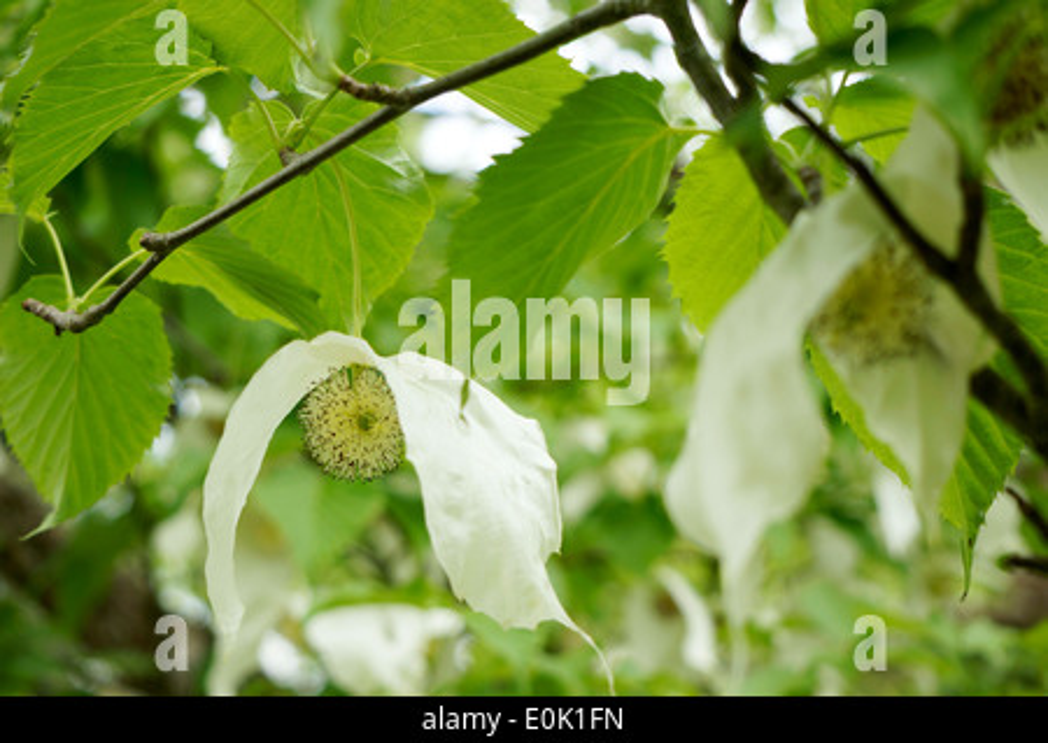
What distance separates the green leaf at (567, 192) from the camera? I need it in cm.
approx. 29.1 centimeters
What depth does the camera see the spherical flower cluster at (352, 425) at? I need it in cm.
approx. 34.5 centimeters
distance camera the leaf stem at (61, 262)
I need it in cm.
approx. 34.2 centimeters
What's the distance from my viewpoint to point (476, 564)? I need it in cm.
approx. 29.7 centimeters
The green leaf at (567, 192) to the spherical flower cluster at (352, 425), how far? I need it in cm.
approx. 8.2 centimeters
i need the depth for point (513, 273)
I need it in cm.
approx. 28.9 centimeters
What's the straight distance from point (476, 564) over to the leaf stem at (61, 262)? I need it in cm.
approx. 11.5 centimeters
